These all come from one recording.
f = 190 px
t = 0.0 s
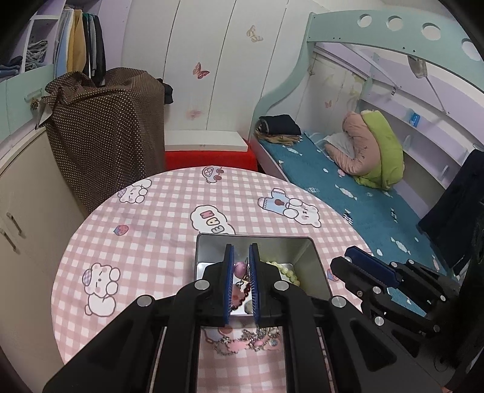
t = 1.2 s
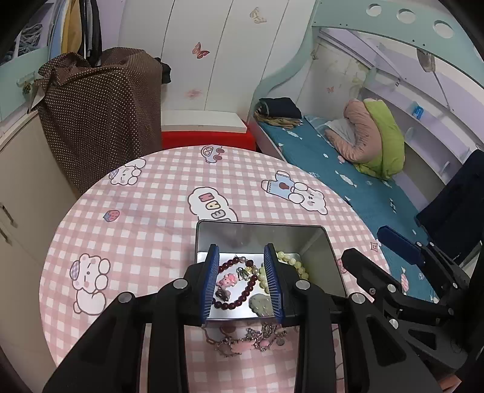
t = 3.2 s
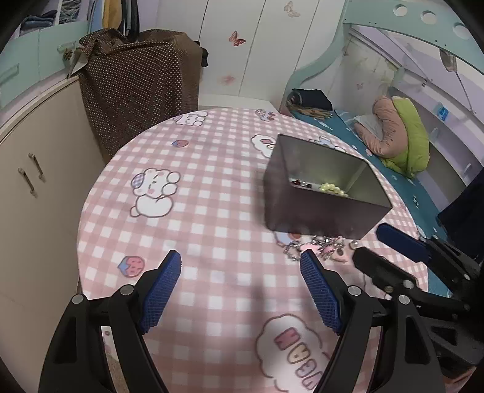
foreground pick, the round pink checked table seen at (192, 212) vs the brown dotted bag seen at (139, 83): The round pink checked table.
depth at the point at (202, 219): 20 centimeters.
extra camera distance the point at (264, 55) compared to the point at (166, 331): 107 centimeters.
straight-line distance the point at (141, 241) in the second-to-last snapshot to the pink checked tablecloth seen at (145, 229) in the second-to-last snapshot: 2 centimeters.
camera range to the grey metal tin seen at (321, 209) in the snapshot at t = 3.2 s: 18 centimeters.
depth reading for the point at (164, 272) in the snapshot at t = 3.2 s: 9 centimeters.
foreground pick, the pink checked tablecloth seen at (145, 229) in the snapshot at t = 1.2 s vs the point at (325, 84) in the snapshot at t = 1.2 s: The pink checked tablecloth seen at (145, 229) in the snapshot at t = 1.2 s.
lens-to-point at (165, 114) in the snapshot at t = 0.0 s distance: 126 centimeters.
